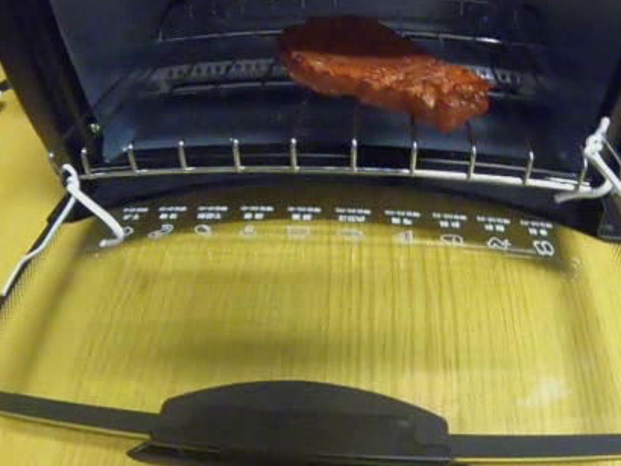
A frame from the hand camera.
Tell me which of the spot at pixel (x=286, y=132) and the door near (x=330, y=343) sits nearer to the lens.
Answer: The door near (x=330, y=343)
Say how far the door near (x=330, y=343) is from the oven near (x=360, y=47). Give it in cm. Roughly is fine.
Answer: 14 cm
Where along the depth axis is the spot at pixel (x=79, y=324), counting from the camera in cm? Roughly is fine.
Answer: 20 cm
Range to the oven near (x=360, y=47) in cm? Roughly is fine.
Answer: 19 cm
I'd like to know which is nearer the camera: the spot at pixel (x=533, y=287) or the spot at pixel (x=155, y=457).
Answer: The spot at pixel (x=155, y=457)
